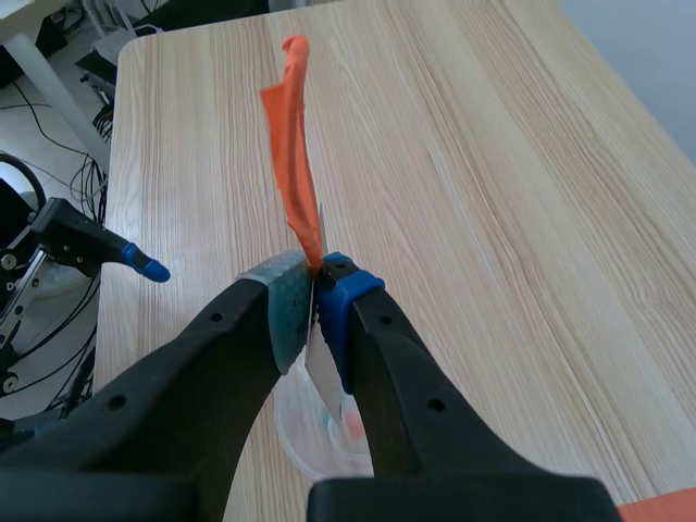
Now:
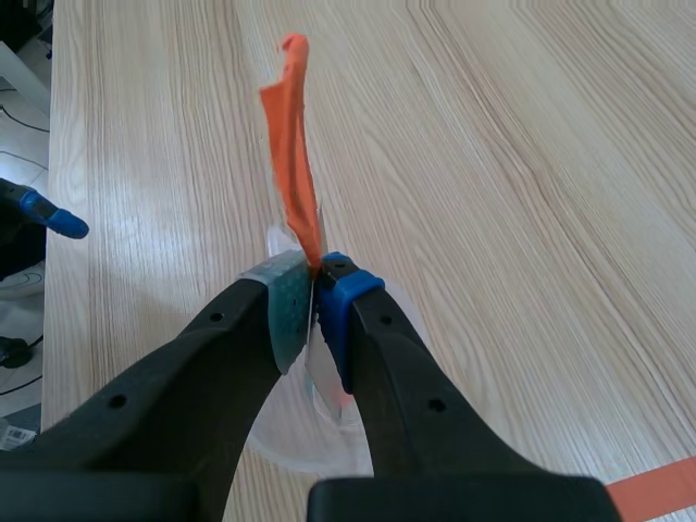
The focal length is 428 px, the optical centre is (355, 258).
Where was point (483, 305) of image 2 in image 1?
[472, 365]
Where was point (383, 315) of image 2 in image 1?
on the gripper
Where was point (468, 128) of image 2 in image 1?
[470, 214]
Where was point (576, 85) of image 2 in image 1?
[560, 188]
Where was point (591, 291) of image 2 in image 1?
[558, 362]
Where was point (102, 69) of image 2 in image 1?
[160, 120]
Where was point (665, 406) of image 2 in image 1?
[608, 460]
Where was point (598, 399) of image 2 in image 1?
[558, 451]
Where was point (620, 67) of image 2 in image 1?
[595, 178]
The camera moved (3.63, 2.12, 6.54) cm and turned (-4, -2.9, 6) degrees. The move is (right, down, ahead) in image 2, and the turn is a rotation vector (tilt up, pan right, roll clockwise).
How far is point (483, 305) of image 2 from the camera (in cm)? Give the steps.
Match in image 1: (472, 365)
Lens distortion: small
Without the rotation = (472, 365) rotated by (4, 2.9, -6) degrees = (503, 321)
Parallax in x = 503 - 483 = 20 px
Pixels from centre = 503 - 355 = 148 px
Depth = (focal length * move right - pixels from centre * move ahead) / parallax = (428 * 3.63 - 148 * 6.54) / 20 = (1553.64 - 967.92) / 20 = 585.72 / 20 = 29.3 cm
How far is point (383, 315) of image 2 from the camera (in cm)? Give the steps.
Match in image 1: it moves with the camera, so can't triangulate
Depth by eye: about 9.3 cm
